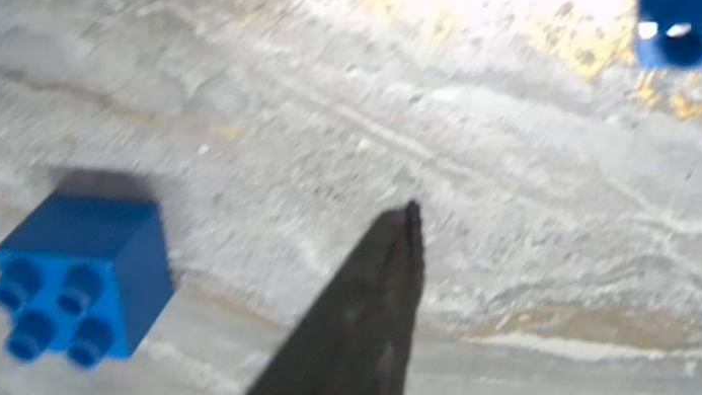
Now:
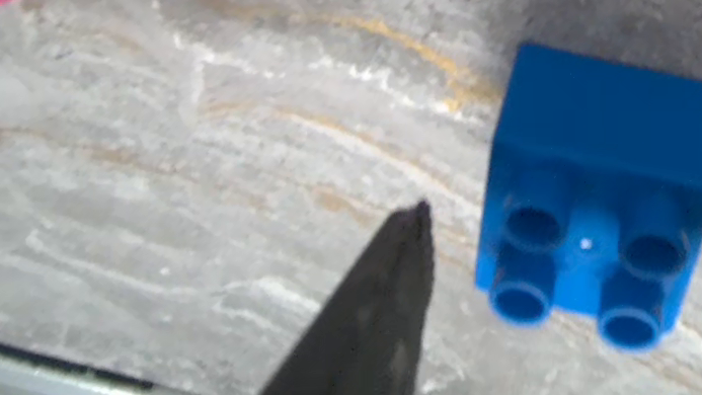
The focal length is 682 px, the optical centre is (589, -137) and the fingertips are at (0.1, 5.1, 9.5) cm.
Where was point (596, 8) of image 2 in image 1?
[83, 168]
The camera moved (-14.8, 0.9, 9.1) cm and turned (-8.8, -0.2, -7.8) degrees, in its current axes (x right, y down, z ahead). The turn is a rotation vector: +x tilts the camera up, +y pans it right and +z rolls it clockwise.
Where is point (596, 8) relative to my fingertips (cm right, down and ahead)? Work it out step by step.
Same point in image 1: (83, 168)
Lens distortion: small
Corrected for the turn = (83, 168) rotated by (8.8, 0.2, 7.8) degrees = (82, -17)
Parallax in x = 82 − 596 = -514 px
Pixels from centre = 82 − 589 = -507 px
Depth = (focal length × move right − pixels from centre × move ahead) ÷ parallax = (682 × (-14.8) − (-507) × 9.1) ÷ (-514) = (-10093.6 − (-4613.7)) ÷ (-514) = -5479.9 ÷ (-514) = 10.7 cm
Right of the camera ≈ 0.1 cm
Down from the camera ≈ 2.1 cm
Offset = (right, down, depth) − fingertips = (0.1, 2.1, 10.7) − (0.1, 5.1, 9.5) = (0.0, -3.0, 1.2) cm
Would closing now pinch that exact spot? no
